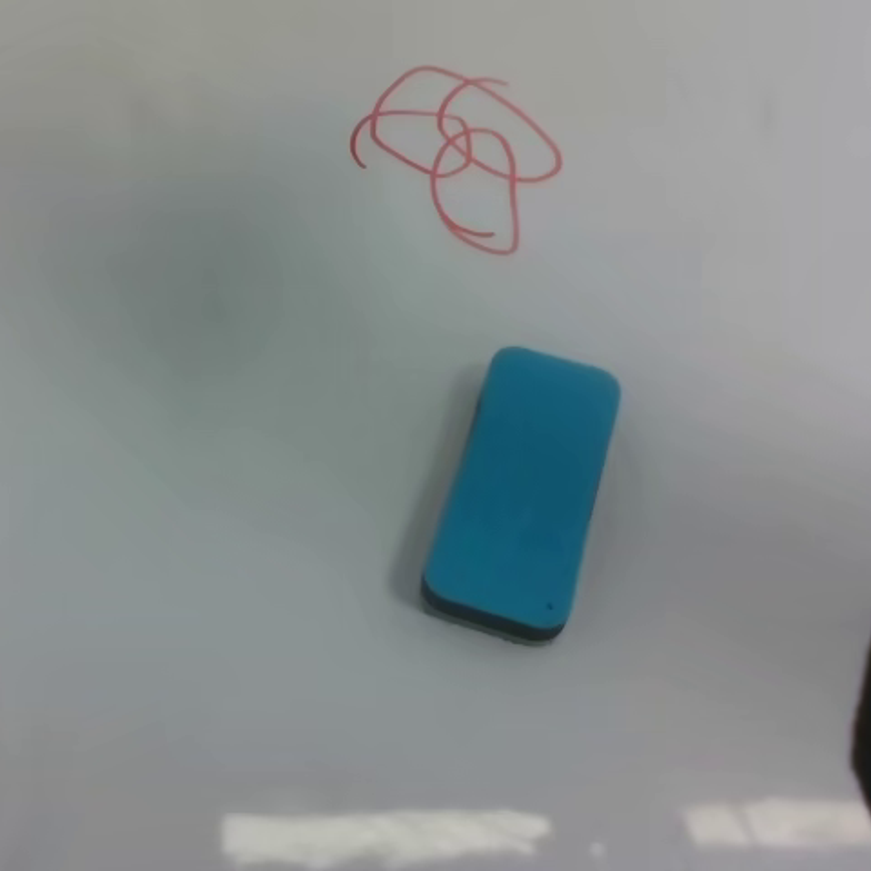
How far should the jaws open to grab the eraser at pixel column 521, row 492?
about 2.0 inches
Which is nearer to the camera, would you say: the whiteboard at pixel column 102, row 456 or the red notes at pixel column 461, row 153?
the whiteboard
